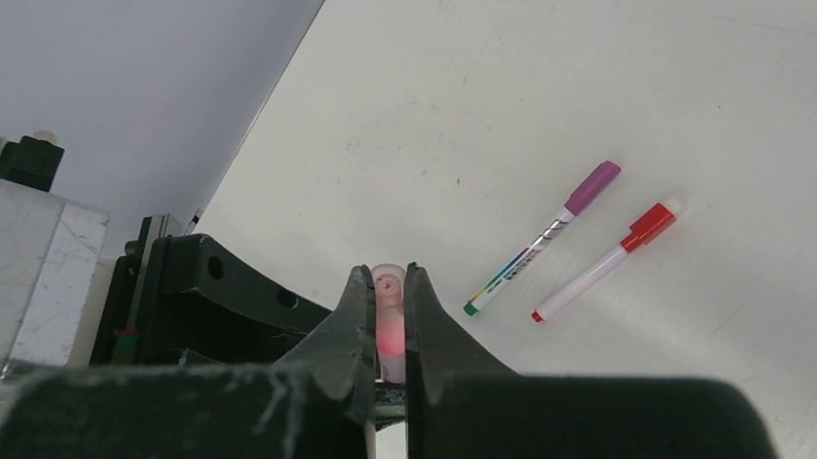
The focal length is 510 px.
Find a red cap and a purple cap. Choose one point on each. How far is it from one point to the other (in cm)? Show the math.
Red cap: at (656, 220), depth: about 30.0 cm
Purple cap: at (600, 178), depth: about 32.8 cm
Offset in the image plane: about 3.4 cm
Depth offset = 32.8 - 30.0 = 2.8 cm
Distance = sqrt(offset in the image plane^2 + depth offset^2) = sqrt(3.4^2 + 2.8^2) = 4.4 cm
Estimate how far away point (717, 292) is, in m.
0.282
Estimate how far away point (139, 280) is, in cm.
15.7
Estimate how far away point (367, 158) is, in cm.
46.2
